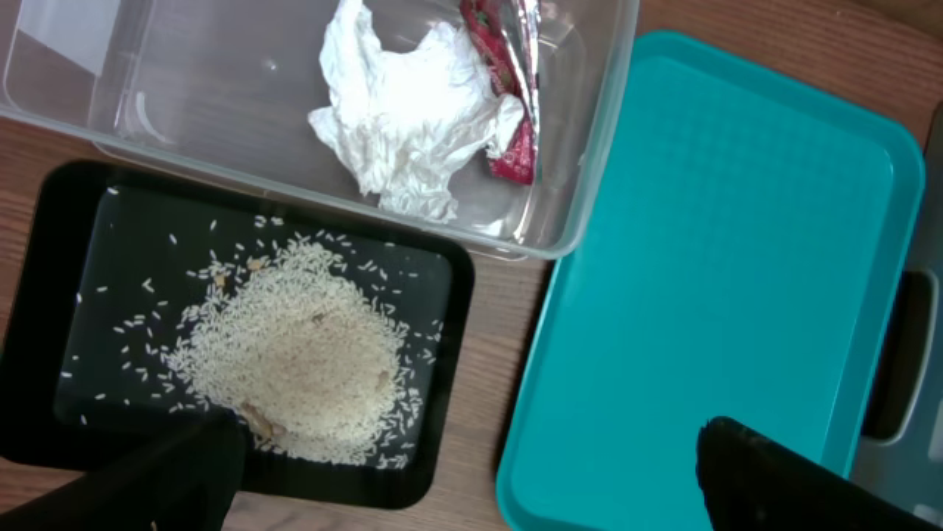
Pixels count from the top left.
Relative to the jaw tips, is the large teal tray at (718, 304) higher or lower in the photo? In the photo, the large teal tray at (718, 304) appears higher than the jaw tips.
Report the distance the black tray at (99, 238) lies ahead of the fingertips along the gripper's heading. Approx. 22.7 centimeters.
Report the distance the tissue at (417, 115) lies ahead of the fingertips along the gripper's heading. Approx. 26.9 centimeters.
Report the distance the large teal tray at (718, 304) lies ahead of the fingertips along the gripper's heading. Approx. 27.6 centimeters.
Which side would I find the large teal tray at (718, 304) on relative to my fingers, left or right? From what I can see, right.
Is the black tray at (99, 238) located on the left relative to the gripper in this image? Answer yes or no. Yes
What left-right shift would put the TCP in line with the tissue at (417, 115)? 3.8 centimeters left, roughly.
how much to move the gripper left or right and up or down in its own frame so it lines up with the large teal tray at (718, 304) Go 20.7 centimeters right and 13.3 centimeters down.
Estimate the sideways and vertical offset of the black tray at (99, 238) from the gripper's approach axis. The gripper should go 25.4 centimeters left and 5.2 centimeters down.
